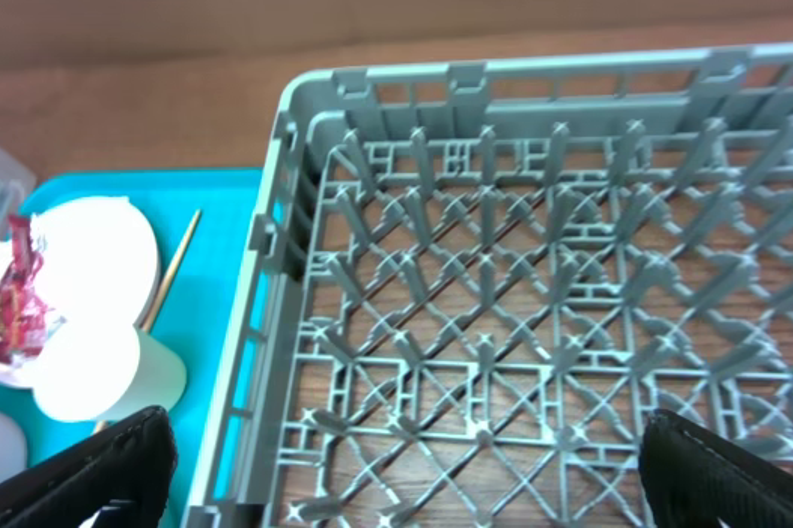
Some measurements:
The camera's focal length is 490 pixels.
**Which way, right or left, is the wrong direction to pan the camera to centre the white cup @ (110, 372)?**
Right

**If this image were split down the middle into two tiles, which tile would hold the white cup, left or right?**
Left

